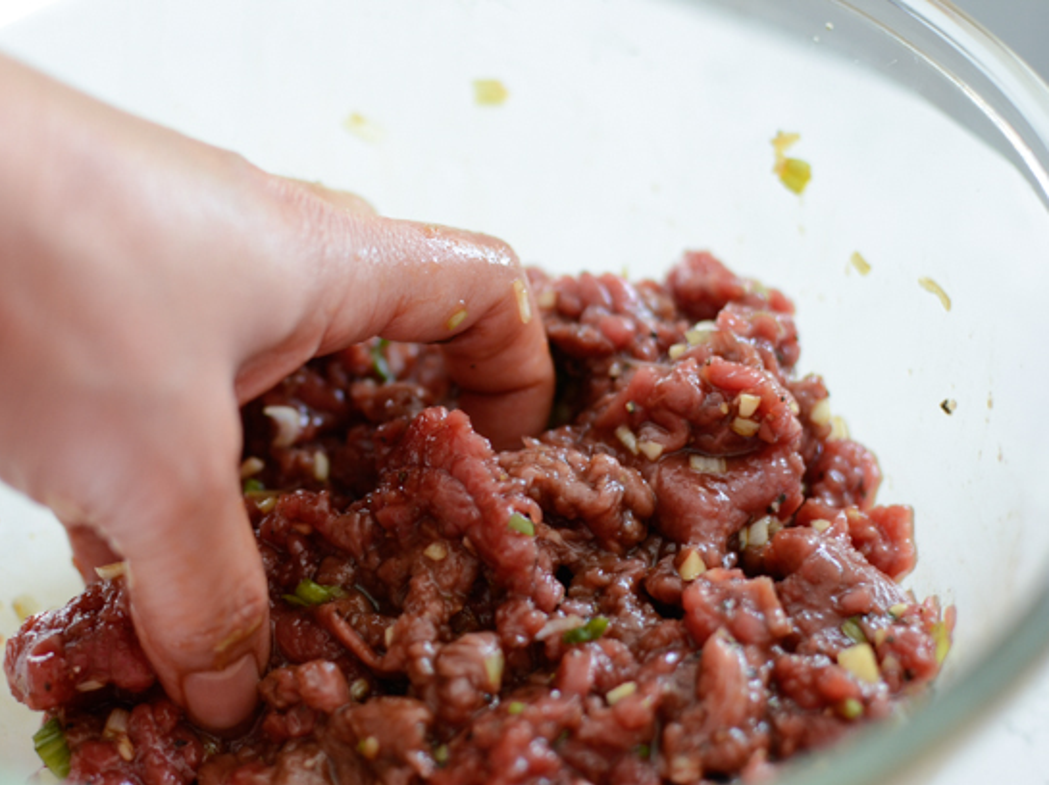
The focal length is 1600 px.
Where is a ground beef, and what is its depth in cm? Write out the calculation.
Location: (530, 591)
Edges: (22, 699), (876, 483)
Size in pixels = √((876 − 22)² + (699 − 483)²) = 881 px
Actual size ≈ 16.5 cm
Depth = focal length × actual size / size in pixels = 1600 × 16.5 / 881 = 30.0 cm
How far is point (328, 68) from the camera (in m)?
0.390
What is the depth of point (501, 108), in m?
0.400
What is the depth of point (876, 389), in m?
0.367
